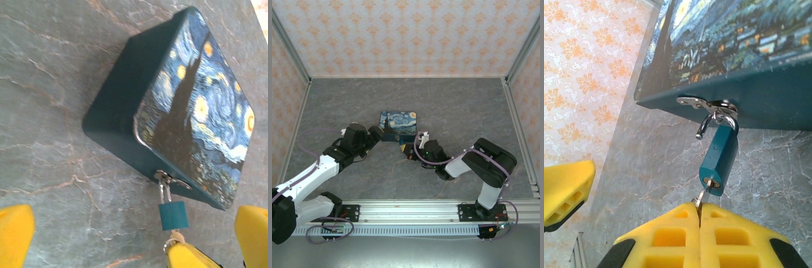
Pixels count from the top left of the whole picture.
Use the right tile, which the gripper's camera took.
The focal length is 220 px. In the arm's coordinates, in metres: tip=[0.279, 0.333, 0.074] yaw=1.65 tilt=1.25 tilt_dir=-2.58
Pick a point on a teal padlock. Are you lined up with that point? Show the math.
Teal padlock: at (719, 158)
Where the gripper would land, going straight down: (786, 225)
Offset right in the image: about 0.014 m (measured in the arm's xy plane; from this camera angle, the point appears left of the landing spot)
Offset up in the image: about 0.021 m
Image right, in the arm's axes = (cos(yaw), sin(yaw)) = (cos(1.65), sin(1.65)) = (-0.079, 0.997)
Image up, in the arm's axes = (-sin(yaw), cos(yaw)) = (-0.997, -0.079)
Move = offset right * image right + offset up * image up = 0.014 * (-0.079, 0.997) + 0.021 * (-0.997, -0.079) = (-0.022, 0.012) m
Target = tip + move = (0.279, 0.333) + (-0.022, 0.012) = (0.257, 0.345) m
Length of the move = sqrt((-0.022)^2 + 0.012^2) = 0.025 m
Lined up (within 0.02 m)? 0.025 >= 0.02, so no
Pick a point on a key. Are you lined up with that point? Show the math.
Key: at (704, 192)
Where the gripper would land, going straight down: (786, 225)
Offset right in the image: about 0.004 m
Offset up in the image: about 0.008 m
Image right, in the arm's axes = (cos(yaw), sin(yaw)) = (cos(1.65), sin(1.65)) = (-0.079, 0.997)
Image up, in the arm's axes = (-sin(yaw), cos(yaw)) = (-0.997, -0.079)
Move = offset right * image right + offset up * image up = 0.004 * (-0.079, 0.997) + 0.008 * (-0.997, -0.079) = (-0.008, 0.003) m
Target = tip + move = (0.279, 0.333) + (-0.008, 0.003) = (0.271, 0.336) m
Length of the move = sqrt((-0.008)^2 + 0.003^2) = 0.009 m
Lined up (within 0.02 m)? 0.009 < 0.02, so yes
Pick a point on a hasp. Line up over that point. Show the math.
Hasp: at (701, 103)
Where the gripper would land, going straight down: (786, 225)
Offset right in the image: about 0.003 m
Offset up in the image: about 0.056 m
Image right, in the arm's axes = (cos(yaw), sin(yaw)) = (cos(1.65), sin(1.65)) = (-0.079, 0.997)
Image up, in the arm's axes = (-sin(yaw), cos(yaw)) = (-0.997, -0.079)
Move = offset right * image right + offset up * image up = 0.003 * (-0.079, 0.997) + 0.056 * (-0.997, -0.079) = (-0.056, -0.001) m
Target = tip + move = (0.279, 0.333) + (-0.056, -0.001) = (0.223, 0.332) m
Length of the move = sqrt((-0.056)^2 + (-0.001)^2) = 0.056 m
Lined up already (within 0.02 m)? 0.056 >= 0.02, so no
